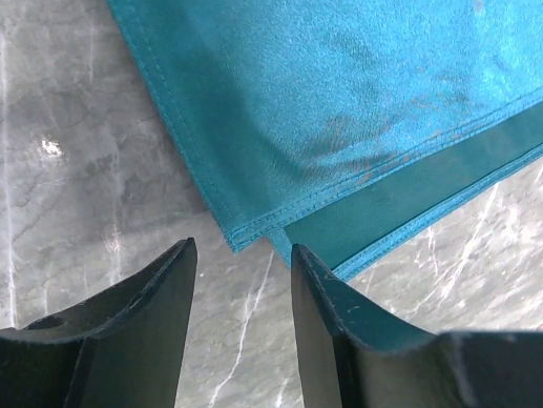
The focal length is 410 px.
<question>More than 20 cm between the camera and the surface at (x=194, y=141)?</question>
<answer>No</answer>
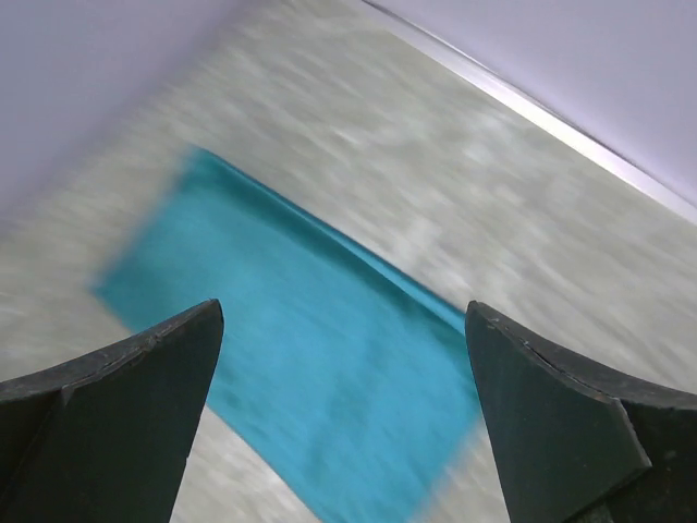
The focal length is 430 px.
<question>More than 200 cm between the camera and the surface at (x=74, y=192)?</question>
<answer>No</answer>
